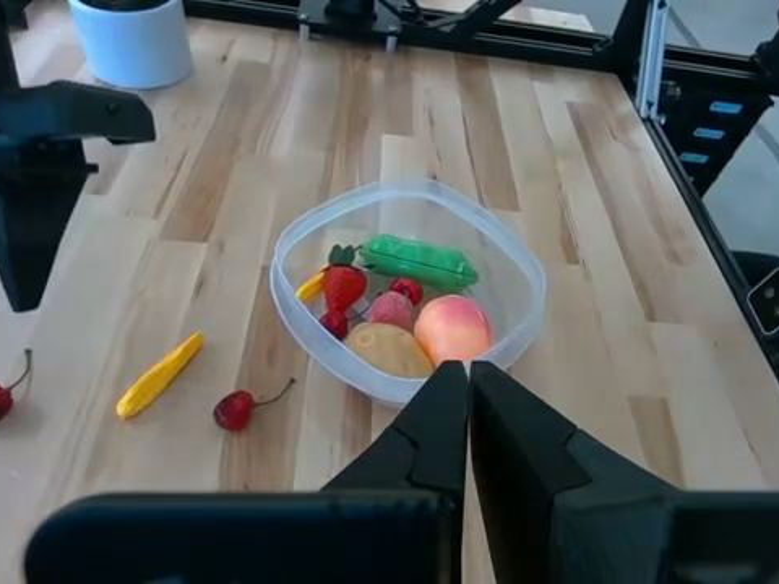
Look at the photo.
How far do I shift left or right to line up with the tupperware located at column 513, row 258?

right: 2.3 inches

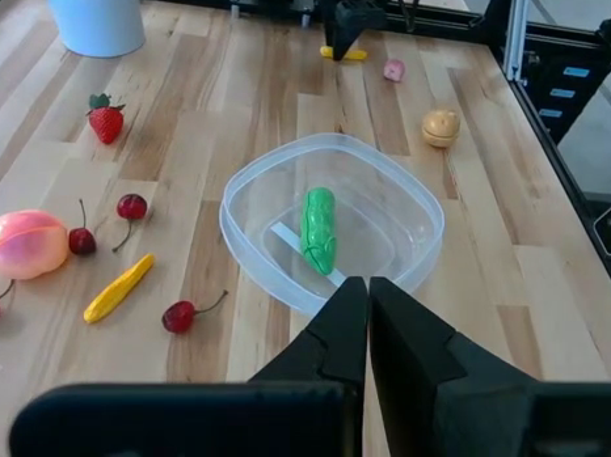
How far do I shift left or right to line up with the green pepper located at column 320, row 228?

left: 0.9 inches

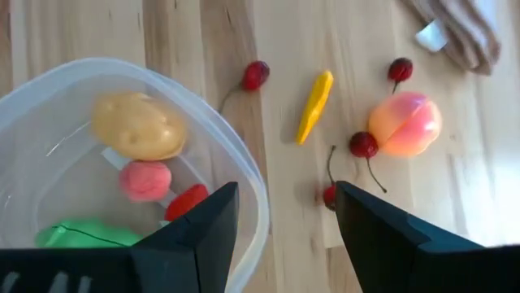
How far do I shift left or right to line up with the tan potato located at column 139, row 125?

left: 3.4 inches

